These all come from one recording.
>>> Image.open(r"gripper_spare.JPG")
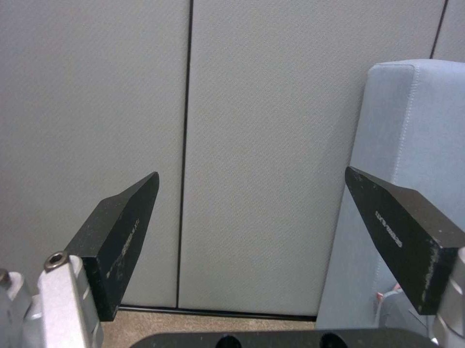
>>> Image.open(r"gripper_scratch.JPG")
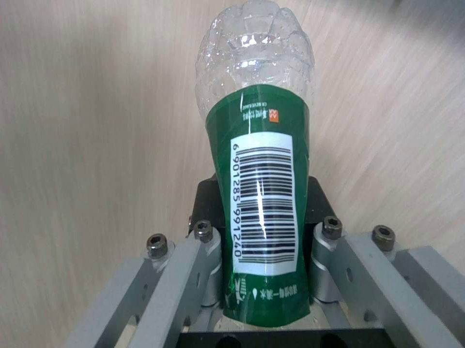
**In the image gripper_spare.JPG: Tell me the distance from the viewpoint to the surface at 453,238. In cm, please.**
About 7.5 cm.

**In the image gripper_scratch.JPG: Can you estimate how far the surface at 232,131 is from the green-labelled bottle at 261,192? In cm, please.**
That's roughly 2.3 cm.

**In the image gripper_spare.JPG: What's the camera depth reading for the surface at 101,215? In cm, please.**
Roughly 9.1 cm from the viewpoint.

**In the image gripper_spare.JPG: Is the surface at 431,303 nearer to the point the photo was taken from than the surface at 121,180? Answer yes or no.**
yes

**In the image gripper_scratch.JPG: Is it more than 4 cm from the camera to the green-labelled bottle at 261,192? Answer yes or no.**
yes

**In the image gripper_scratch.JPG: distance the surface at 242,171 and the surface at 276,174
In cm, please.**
Just about 1.3 cm.

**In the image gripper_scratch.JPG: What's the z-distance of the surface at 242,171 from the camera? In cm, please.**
That's 9.1 cm.

